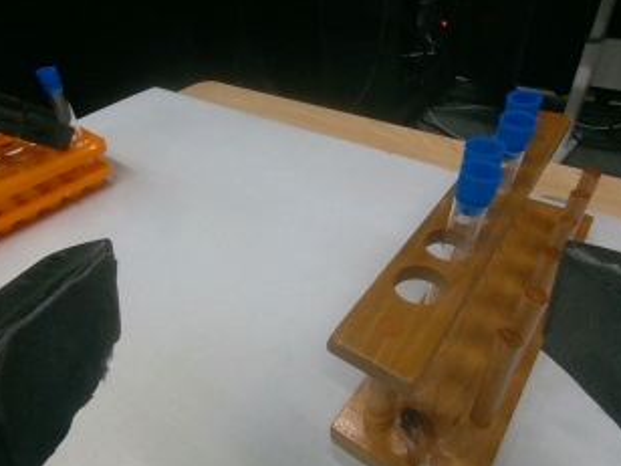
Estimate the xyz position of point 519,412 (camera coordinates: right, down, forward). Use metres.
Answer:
(0.105, 0.091, 0.227)

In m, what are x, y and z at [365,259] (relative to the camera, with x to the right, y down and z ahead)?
(0.040, 0.019, 0.323)

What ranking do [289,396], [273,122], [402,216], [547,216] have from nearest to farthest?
[289,396] < [547,216] < [402,216] < [273,122]

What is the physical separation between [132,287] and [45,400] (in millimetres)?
266

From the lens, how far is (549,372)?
0.802 feet

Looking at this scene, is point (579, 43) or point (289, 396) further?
point (579, 43)

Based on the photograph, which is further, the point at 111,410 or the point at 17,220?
the point at 17,220

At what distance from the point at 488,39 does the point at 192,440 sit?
1.883 metres

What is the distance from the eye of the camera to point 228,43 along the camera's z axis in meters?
1.641

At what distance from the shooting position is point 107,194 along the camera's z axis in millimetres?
416

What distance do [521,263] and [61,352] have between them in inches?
11.20

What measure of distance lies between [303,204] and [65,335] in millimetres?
320

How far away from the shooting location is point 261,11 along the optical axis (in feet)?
5.060

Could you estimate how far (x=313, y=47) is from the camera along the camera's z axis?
157.1 centimetres

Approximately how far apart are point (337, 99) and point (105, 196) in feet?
4.505

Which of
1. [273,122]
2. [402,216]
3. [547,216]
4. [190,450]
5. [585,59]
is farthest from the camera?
[585,59]

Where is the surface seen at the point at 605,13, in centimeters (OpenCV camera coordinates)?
(86.3, -64.5, 132.5)

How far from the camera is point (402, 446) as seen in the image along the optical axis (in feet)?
0.663

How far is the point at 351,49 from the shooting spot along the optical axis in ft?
5.025

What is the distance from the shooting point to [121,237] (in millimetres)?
362

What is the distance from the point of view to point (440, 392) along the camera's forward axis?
0.223 m

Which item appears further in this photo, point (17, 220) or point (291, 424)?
point (17, 220)

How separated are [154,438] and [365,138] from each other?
1.287ft
